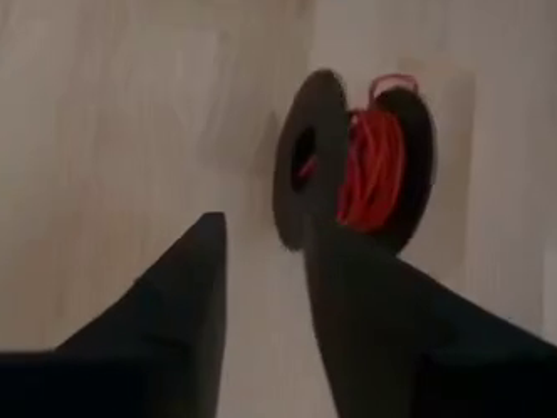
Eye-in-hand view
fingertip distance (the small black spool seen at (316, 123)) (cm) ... 10.0
